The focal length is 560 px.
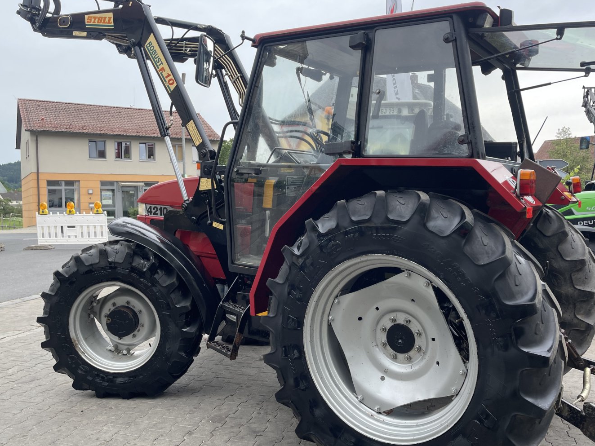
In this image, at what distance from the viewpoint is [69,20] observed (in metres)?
4.65

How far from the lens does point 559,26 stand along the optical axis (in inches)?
105

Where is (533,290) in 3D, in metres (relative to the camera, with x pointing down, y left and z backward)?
(0.29, -1.01, -2.38)

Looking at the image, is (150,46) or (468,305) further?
(150,46)

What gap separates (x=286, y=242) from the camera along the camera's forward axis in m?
3.29

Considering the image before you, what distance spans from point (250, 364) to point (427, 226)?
2.74 metres

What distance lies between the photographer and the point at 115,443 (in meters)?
3.22

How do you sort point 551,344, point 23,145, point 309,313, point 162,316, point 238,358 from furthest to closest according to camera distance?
point 23,145 > point 238,358 > point 162,316 > point 309,313 > point 551,344

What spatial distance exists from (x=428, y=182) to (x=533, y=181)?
21.0 inches

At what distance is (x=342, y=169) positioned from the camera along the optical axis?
2966 millimetres

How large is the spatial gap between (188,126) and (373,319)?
2178mm

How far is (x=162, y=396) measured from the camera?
158 inches

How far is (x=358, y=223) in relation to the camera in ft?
8.82

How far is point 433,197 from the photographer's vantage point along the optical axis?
2.70 meters

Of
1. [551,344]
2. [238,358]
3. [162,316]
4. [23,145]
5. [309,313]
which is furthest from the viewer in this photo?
[23,145]

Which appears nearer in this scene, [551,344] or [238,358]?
[551,344]

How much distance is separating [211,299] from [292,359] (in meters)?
1.22

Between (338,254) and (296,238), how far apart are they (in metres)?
0.65

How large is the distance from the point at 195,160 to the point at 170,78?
636mm

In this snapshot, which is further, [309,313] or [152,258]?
[152,258]

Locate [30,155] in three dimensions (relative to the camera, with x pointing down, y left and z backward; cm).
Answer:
(-427, 1677, -3583)

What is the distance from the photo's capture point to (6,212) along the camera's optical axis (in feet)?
192

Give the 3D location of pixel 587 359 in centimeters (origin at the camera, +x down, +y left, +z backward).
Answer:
(75, -159, -304)
